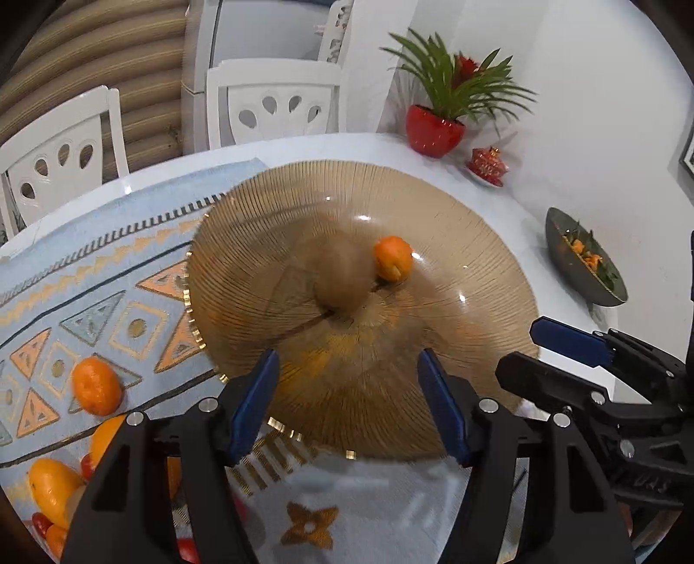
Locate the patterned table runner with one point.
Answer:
[87,278]

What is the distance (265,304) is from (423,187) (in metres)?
0.202

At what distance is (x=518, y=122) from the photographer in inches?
19.33

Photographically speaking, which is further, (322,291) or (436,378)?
(322,291)

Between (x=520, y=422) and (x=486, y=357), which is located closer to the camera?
(x=520, y=422)

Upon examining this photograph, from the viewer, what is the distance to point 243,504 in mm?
118

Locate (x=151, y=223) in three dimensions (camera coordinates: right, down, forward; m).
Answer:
(-0.227, -0.072, 0.243)

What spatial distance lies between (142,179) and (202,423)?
432mm

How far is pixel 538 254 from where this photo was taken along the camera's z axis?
17.09 inches

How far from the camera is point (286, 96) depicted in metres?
0.503

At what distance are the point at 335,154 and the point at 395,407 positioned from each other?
0.454m

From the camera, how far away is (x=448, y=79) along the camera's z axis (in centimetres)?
43.4

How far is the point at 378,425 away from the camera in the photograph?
152mm

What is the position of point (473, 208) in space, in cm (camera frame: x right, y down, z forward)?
(24.6, -15.1, 46.9)

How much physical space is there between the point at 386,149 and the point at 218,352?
0.576 meters

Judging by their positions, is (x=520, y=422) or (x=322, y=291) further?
(x=322, y=291)

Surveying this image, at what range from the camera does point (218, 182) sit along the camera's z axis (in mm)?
321

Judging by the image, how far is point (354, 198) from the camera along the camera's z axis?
278 mm
